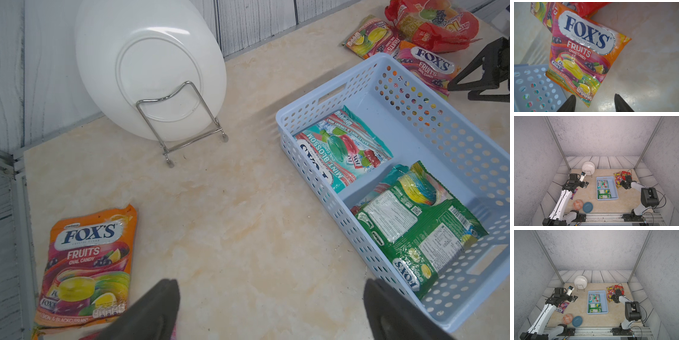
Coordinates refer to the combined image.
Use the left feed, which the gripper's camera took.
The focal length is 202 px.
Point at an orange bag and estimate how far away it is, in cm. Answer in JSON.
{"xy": [87, 266], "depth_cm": 29.8}
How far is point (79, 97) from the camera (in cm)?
40.9
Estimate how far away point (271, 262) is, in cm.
32.0
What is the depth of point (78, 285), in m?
0.289
